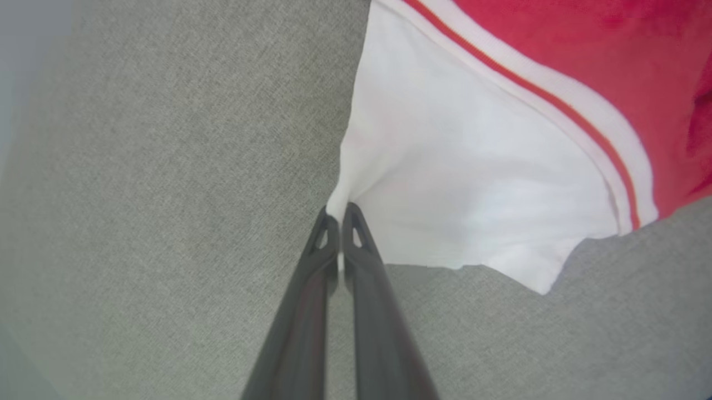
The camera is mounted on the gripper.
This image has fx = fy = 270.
Prompt: What depth would a depth sensor at the camera report for point (634,365)? Reply in plain English.
Response: The range from the camera to point (634,365) is 14.2 cm.

Prompt: What depth would a depth sensor at the camera report for point (554,313)? Reply in plain English.
Response: The range from the camera to point (554,313) is 13.8 cm.

Prompt: What depth would a depth sensor at the camera report for point (618,383)? Reply in plain English.
Response: The range from the camera to point (618,383) is 14.5 cm.

